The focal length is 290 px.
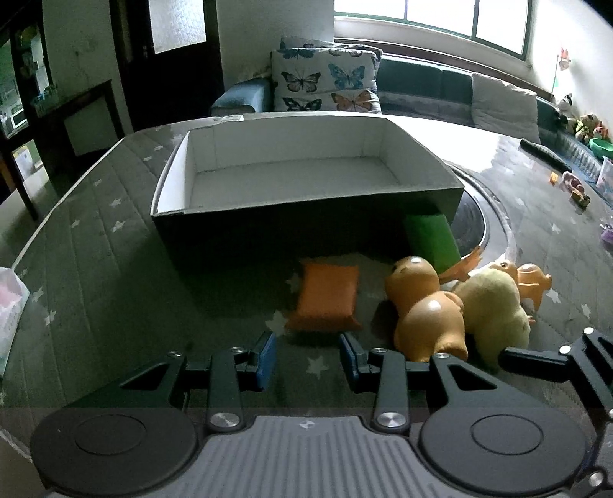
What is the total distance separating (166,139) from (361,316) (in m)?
0.532

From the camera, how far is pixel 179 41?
1.559 metres

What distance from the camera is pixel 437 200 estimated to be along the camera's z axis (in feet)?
0.775

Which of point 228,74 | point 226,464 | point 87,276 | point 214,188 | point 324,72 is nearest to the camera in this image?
point 226,464

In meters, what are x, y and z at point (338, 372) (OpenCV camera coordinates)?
(0.021, 0.072, 0.191)

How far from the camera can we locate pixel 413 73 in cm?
143.6

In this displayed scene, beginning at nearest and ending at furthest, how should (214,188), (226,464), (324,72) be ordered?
(226,464)
(214,188)
(324,72)

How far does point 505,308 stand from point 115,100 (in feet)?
8.669

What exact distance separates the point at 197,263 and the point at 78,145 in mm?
2848

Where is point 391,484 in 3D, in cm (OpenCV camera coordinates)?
(1.5, 4.0, 4.0)

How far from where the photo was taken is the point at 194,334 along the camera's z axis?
0.688ft

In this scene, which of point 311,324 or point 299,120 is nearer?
point 311,324

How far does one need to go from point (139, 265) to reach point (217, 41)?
1.980 meters

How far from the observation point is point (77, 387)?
167mm

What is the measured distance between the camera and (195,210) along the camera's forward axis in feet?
0.647

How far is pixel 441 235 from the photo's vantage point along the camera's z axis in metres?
0.226

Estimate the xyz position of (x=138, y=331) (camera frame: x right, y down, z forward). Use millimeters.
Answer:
(-145, 53, 208)

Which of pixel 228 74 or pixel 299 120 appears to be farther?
pixel 228 74

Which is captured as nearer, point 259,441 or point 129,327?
point 259,441

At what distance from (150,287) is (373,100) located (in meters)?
1.556

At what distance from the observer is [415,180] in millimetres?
313

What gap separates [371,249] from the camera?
0.270 m

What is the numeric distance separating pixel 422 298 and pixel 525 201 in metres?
0.336
